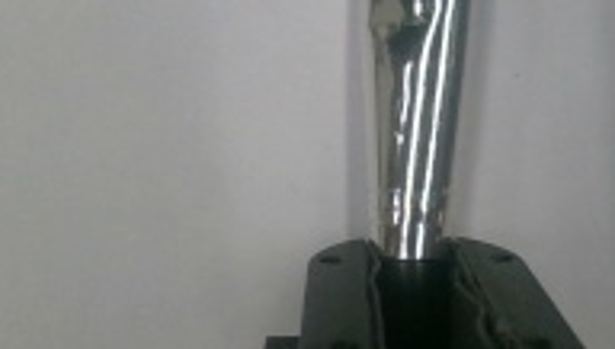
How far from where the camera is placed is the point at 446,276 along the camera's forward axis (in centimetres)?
8.8

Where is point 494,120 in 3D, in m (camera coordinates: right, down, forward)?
(0.030, -0.009, 0.112)

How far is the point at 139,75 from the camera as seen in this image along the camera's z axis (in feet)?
0.388

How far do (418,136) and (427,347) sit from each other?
2.8 centimetres

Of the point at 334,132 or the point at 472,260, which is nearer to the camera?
the point at 472,260

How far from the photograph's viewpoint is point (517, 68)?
0.112 m

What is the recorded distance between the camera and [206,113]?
0.117 metres

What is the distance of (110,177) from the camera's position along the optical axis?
0.117 metres

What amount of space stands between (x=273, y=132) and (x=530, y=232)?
0.045 metres

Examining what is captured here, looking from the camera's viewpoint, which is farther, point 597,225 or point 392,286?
point 597,225

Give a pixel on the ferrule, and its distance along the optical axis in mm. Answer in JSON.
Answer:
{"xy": [414, 110], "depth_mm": 92}

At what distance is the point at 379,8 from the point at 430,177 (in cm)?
2.3

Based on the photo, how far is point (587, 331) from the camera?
10.8 cm

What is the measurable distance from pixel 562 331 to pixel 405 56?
0.131 ft

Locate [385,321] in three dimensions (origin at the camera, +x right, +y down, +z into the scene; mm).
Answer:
(10, 19, 88)

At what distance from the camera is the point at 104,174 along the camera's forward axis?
0.118 metres

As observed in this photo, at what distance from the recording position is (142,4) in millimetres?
119
